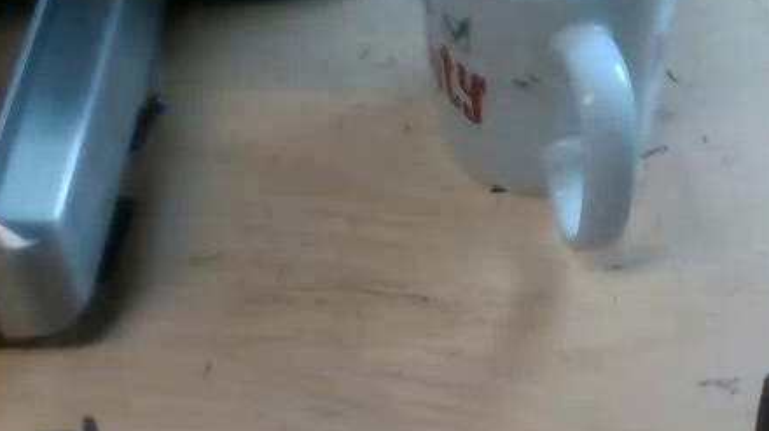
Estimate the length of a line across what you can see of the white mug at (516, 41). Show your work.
Real size ≈ 7.5 cm
Endpoints: (427, 41), (663, 41)
Size in the image = 663 − 427 = 236 px
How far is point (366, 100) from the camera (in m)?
0.41
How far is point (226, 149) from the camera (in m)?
0.41
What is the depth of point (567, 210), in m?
0.35
